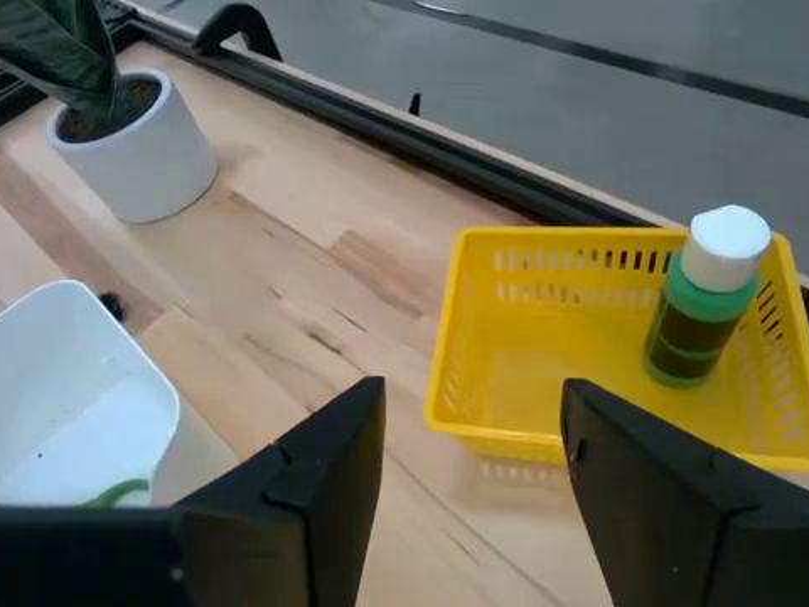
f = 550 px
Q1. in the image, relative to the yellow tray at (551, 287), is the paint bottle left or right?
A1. right

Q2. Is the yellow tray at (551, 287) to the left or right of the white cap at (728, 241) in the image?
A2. left

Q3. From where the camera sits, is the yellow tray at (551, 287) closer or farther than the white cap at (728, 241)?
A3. farther

